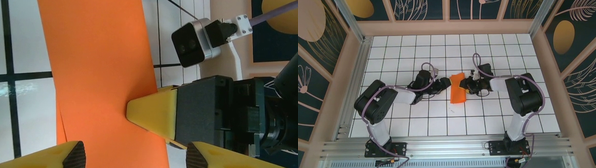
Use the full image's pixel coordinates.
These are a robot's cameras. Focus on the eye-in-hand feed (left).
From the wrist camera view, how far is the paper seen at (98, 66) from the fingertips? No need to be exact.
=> The paper seen at (98, 66) is 73 mm away.
